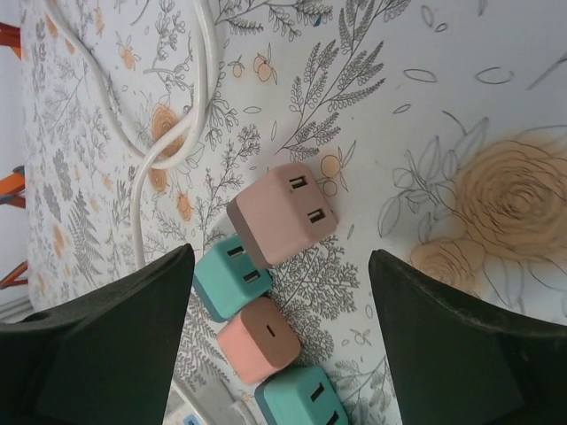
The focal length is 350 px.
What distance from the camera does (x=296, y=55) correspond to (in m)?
0.163

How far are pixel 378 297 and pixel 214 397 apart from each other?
0.718 ft

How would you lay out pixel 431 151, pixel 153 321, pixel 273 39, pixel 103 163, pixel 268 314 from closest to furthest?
pixel 153 321 → pixel 431 151 → pixel 273 39 → pixel 268 314 → pixel 103 163

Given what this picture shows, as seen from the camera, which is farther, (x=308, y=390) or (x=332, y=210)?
(x=308, y=390)

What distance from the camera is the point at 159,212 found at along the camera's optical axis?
0.293 metres

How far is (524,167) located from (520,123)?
1.5 centimetres

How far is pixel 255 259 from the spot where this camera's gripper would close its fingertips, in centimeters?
3.4

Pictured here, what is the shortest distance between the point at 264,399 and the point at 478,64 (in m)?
0.208

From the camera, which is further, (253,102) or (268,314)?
(268,314)

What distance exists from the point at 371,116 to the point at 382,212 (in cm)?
4.2

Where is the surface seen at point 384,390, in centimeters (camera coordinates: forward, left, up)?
(18.4, -5.2, -9.6)

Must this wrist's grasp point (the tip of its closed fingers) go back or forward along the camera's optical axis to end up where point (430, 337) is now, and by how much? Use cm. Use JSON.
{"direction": "back", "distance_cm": 6.3}

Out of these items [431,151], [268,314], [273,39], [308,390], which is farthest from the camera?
[268,314]

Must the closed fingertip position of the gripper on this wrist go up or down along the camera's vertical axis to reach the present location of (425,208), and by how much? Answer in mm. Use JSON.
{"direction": "up", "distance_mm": 20}

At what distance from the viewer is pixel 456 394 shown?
0.073m

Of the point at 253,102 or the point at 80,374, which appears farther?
the point at 253,102

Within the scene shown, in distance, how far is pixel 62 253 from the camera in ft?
1.769

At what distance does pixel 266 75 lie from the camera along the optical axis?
0.583 feet

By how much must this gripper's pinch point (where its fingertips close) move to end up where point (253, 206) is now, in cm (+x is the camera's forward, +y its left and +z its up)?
(2.0, 1.4, 2.1)

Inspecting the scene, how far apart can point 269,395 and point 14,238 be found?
0.734 m

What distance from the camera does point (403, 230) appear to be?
0.151m

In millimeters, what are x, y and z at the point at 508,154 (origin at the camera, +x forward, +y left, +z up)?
(118, -76, 19)

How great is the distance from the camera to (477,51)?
116 millimetres

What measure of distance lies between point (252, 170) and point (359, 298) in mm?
93

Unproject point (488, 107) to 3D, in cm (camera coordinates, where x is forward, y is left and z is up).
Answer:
(11.8, -6.9, 3.5)

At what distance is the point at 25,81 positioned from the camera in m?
0.431

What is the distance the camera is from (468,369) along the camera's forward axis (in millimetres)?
68
